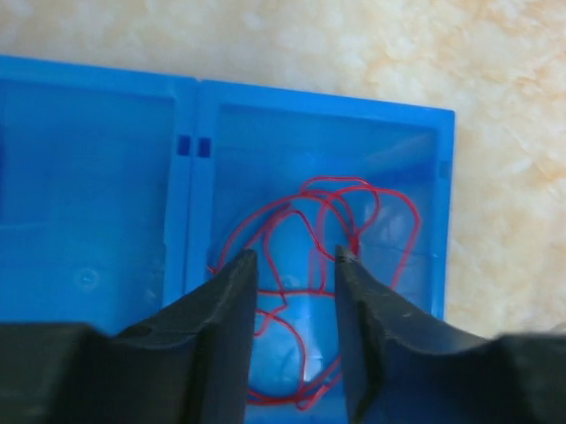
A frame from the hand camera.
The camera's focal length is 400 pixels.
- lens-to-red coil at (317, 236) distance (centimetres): 33.2
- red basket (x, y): Not visible.
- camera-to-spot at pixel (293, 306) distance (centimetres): 32.7
